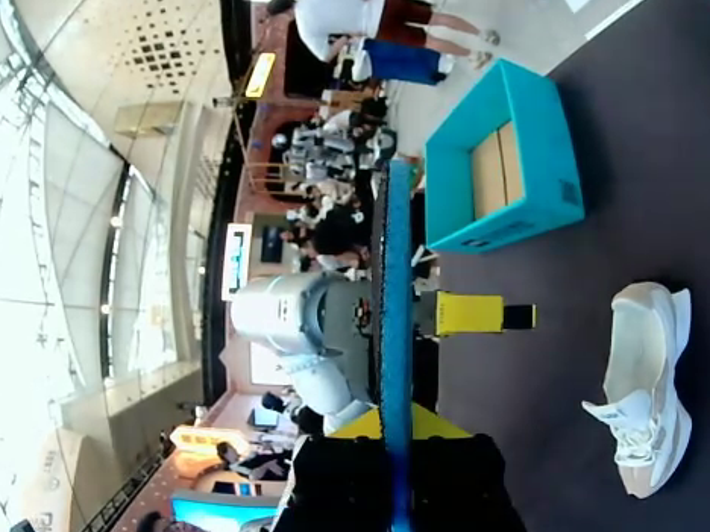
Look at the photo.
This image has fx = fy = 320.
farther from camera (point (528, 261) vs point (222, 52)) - point (222, 52)
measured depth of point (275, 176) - 7.35 meters
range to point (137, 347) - 5.13 meters
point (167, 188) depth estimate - 5.74 meters
